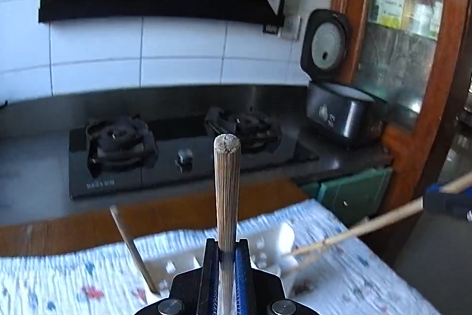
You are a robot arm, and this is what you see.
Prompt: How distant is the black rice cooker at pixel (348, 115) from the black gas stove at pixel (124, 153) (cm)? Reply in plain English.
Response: Approximately 75.4 cm.

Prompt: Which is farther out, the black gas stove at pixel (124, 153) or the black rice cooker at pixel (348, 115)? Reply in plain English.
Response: It's the black rice cooker.

